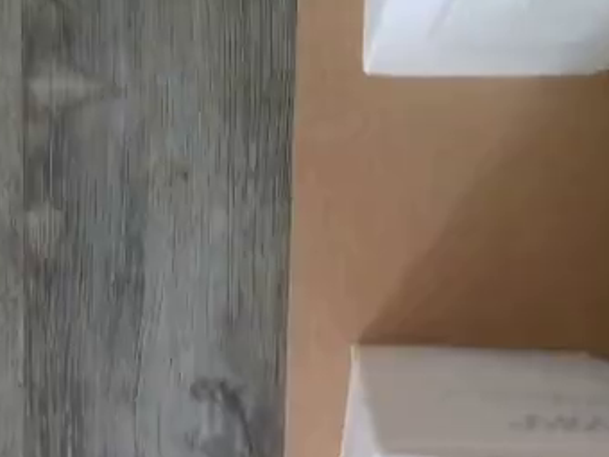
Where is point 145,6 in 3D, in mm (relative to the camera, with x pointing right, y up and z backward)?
(-53, 74, -372)

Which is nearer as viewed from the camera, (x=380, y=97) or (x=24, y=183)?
(x=380, y=97)

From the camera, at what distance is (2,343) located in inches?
14.49

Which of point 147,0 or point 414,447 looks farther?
point 147,0

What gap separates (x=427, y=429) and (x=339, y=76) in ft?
0.603

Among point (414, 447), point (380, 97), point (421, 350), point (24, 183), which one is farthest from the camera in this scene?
point (24, 183)

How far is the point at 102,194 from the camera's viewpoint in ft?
1.214

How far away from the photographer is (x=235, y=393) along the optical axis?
1.212 feet

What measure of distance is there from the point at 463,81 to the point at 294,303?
77 mm

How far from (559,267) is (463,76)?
0.194ft

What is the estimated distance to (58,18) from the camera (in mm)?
371

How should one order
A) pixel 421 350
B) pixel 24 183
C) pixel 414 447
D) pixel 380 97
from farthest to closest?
pixel 24 183 > pixel 380 97 > pixel 421 350 > pixel 414 447

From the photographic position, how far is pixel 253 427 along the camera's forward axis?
36.9cm

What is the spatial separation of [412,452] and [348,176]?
0.187 m

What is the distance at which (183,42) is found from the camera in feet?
1.219

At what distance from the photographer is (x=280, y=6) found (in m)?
0.372

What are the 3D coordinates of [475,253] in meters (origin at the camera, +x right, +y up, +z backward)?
(0.048, -0.007, -0.299)

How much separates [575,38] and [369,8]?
5.7 cm

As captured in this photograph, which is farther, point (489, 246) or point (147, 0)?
point (147, 0)

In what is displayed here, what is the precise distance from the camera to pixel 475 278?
0.982ft

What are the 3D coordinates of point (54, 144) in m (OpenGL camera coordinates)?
(-0.085, 0.028, -0.370)

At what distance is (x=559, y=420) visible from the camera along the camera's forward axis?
0.145m

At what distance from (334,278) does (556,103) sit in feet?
0.255
